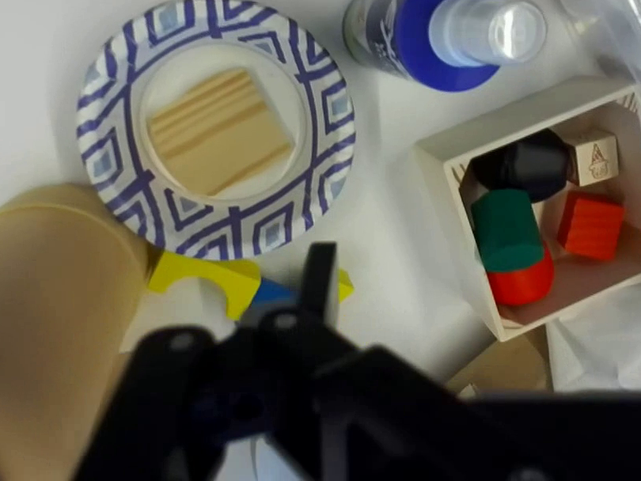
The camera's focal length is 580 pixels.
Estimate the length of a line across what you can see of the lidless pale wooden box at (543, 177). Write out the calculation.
True size ≈ 14.2 cm
Edge pixels: (514, 103), (593, 300)
Size in the image = sqrt((593 - 514)^2 + (300 - 103)^2) = 212 px
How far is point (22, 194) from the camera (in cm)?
33.9
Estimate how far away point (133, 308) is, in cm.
30.4
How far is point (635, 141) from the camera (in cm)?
37.9
